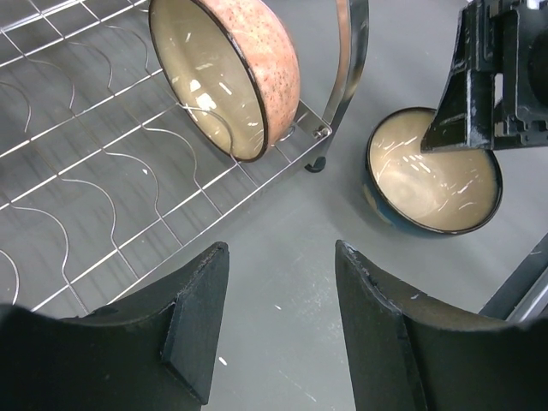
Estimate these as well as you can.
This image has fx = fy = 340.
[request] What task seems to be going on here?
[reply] Bowls seem to be being loaded into or taken out of a dish rack.
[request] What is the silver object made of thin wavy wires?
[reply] It is a metal dish rack.
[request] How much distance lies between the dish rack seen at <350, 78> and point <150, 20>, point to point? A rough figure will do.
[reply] About 15 centimetres
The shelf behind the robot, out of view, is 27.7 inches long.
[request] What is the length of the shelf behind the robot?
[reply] 27.7 inches
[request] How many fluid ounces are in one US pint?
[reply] 16 fluid ounces
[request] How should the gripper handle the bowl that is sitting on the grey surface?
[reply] Grip the rim gently
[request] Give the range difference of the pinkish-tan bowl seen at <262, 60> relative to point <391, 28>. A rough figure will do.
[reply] About -25 centimetres
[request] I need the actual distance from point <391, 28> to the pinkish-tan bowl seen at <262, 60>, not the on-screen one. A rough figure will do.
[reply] About 33 centimetres
